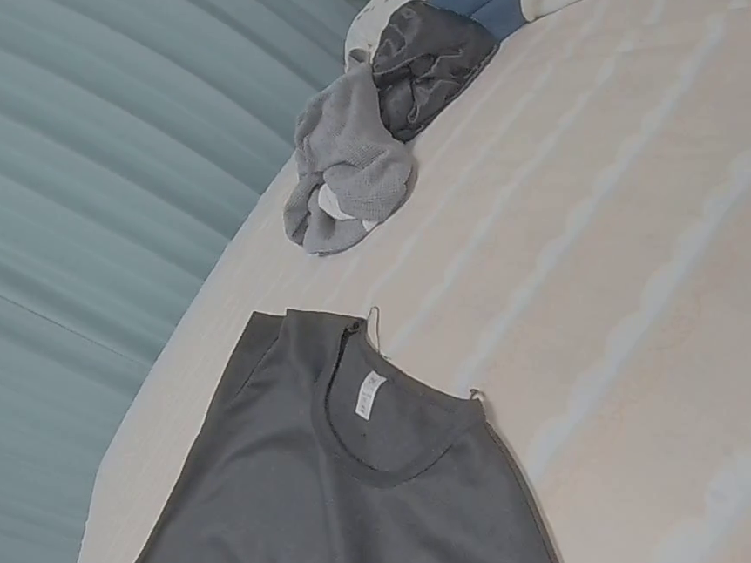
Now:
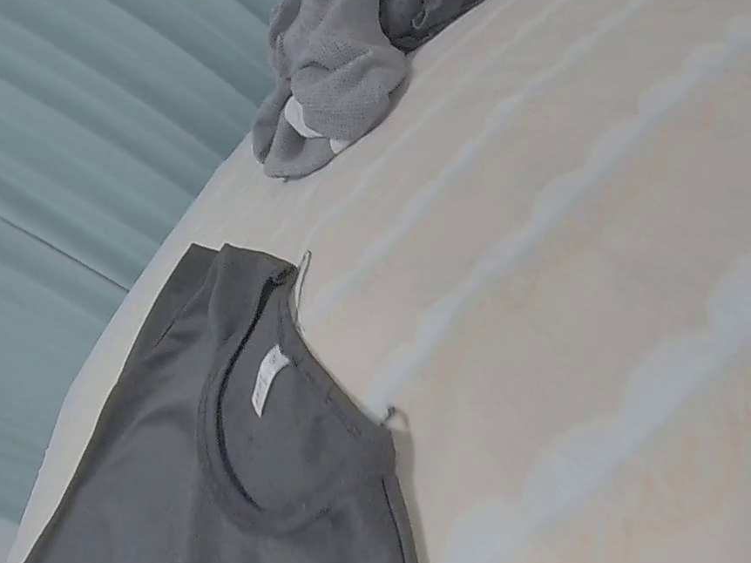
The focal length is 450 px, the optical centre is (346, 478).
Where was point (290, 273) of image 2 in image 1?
[360, 323]
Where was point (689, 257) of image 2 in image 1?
[628, 278]
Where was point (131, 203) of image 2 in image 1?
[142, 286]
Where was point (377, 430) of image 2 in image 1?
[468, 402]
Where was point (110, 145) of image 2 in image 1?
[119, 235]
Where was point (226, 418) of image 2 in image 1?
[337, 428]
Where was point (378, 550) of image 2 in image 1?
[490, 461]
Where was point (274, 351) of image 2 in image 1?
[372, 375]
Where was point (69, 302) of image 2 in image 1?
[92, 381]
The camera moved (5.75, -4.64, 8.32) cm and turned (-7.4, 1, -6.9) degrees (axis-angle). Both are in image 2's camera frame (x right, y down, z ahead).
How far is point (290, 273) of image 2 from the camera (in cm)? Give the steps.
Same point in image 1: (360, 323)
Lens distortion: too large to triangulate
Depth ≈ 25.4 cm
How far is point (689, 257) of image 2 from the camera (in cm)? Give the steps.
Same point in image 1: (628, 278)
Lens distortion: too large to triangulate
Depth ≈ 8.7 cm
